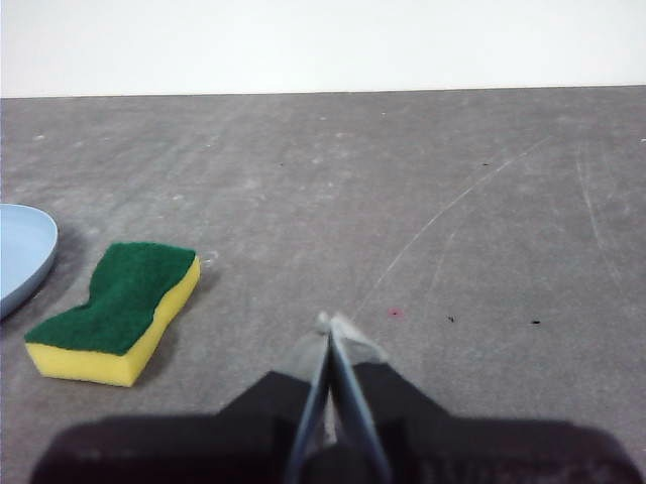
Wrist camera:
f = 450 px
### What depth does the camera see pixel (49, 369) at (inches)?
10.6

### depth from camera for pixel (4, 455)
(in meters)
0.236

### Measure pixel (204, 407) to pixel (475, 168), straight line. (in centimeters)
36.7

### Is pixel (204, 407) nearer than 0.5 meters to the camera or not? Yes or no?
yes

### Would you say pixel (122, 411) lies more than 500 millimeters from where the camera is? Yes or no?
no

